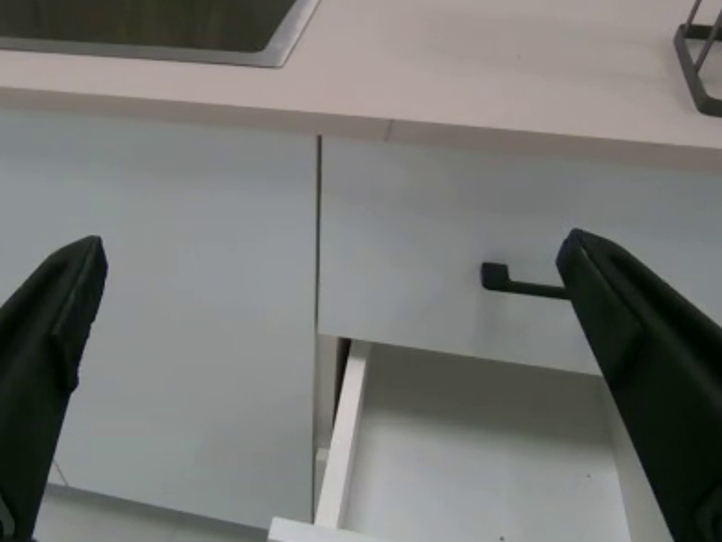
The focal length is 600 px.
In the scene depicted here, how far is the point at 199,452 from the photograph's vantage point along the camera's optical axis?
29.53 inches

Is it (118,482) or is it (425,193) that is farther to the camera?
(118,482)

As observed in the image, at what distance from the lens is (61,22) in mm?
850

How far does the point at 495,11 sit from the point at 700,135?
0.26 m

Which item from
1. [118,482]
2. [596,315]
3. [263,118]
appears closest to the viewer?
[596,315]

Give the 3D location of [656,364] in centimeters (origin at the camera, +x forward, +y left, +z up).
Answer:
(10.5, -4.8, -1.6)

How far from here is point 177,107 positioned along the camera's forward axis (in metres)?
0.43

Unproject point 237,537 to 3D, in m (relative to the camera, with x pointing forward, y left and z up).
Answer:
(0.906, 0.195, -0.417)

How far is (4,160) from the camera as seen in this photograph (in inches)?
19.35

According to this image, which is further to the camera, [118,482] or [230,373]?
[118,482]

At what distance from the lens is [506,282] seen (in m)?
0.50

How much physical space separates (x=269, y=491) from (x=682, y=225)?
581 millimetres

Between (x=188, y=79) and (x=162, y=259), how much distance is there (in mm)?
173

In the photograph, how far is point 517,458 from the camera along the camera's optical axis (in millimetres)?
702

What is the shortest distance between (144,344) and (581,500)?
0.50 metres

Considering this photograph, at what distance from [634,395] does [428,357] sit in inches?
27.23

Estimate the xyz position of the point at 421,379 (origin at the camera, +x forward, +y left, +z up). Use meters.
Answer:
(0.770, -0.072, -0.138)

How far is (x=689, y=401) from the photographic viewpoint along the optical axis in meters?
0.10

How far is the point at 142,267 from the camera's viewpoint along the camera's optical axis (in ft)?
1.82

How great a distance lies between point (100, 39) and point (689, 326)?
0.94 meters

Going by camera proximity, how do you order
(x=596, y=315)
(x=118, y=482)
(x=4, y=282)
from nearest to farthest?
(x=596, y=315) → (x=4, y=282) → (x=118, y=482)

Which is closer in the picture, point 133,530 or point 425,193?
point 425,193

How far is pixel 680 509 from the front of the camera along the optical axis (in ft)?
0.32
